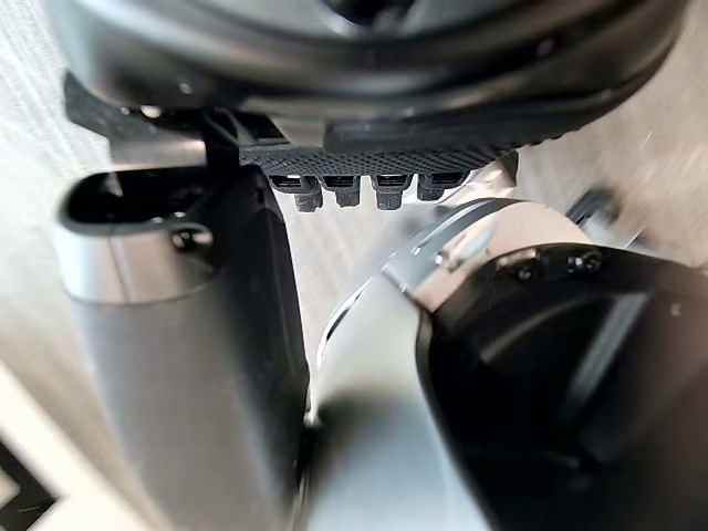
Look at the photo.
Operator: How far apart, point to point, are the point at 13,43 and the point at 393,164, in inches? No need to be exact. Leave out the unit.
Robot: 41
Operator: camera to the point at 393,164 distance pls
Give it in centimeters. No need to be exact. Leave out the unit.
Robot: 9
